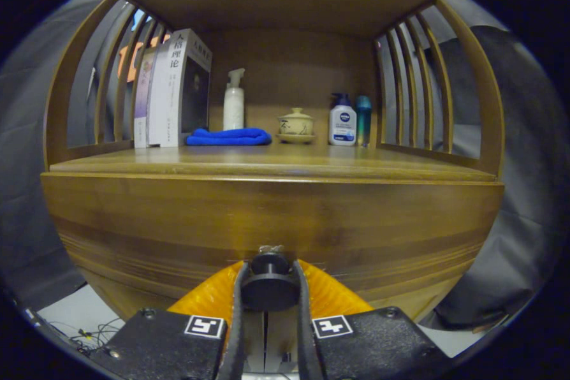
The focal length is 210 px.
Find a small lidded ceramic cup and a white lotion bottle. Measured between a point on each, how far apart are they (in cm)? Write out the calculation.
Small lidded ceramic cup: pixel (296, 124), depth ≈ 38.7 cm
White lotion bottle: pixel (343, 121), depth ≈ 42.2 cm
Difference in the image plane ≈ 11.4 cm
Depth difference = 42.2 − 38.7 = 3.5 cm
Straight-line distance = √(difference in the image plane² + depth difference²) = √(11.4² + 3.5²) = 11.9 cm
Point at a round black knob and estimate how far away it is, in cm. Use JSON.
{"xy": [269, 282], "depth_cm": 10.4}
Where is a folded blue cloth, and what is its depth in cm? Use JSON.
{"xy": [229, 136], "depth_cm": 33.1}
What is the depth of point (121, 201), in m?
0.13
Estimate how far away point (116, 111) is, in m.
0.26
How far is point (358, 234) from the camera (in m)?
0.14
